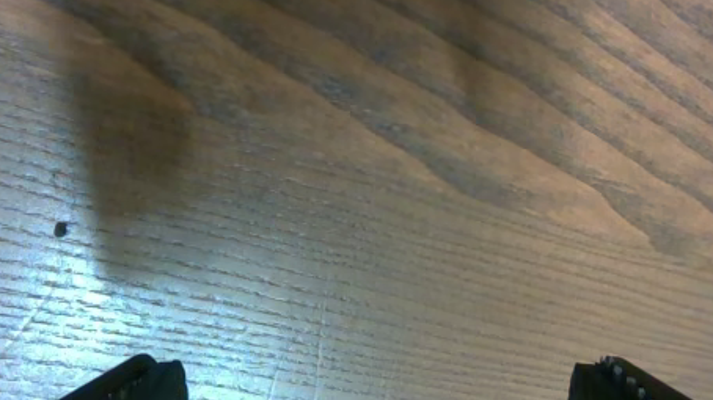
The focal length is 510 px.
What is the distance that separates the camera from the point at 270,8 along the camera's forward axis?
0.127 metres

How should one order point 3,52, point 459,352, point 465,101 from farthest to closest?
point 459,352 → point 465,101 → point 3,52

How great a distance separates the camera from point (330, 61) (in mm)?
134

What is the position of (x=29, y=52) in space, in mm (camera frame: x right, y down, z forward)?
(-73, -33, 117)

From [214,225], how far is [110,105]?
1.50 inches

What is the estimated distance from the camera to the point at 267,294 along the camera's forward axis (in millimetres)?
146

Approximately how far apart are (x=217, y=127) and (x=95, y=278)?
50 millimetres

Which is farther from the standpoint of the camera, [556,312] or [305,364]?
[556,312]

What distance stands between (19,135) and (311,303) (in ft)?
0.277

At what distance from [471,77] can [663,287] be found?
11.6cm

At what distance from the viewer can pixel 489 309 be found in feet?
0.551

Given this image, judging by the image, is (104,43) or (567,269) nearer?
(104,43)

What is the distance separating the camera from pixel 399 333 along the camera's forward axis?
16.1 centimetres

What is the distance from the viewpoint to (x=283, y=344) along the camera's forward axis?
15.1cm

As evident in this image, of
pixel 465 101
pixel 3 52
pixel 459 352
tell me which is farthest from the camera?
pixel 459 352

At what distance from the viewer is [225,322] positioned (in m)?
0.145

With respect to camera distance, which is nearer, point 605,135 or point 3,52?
point 3,52

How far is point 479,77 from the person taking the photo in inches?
5.77

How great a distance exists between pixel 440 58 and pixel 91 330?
0.389 feet

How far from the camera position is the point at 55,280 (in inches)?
5.13

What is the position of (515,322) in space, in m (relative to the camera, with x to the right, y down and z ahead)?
(0.055, 0.042, 0.172)

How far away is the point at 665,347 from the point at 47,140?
0.221 metres

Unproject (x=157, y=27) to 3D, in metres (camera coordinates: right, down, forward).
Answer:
(-0.047, -0.041, 0.122)
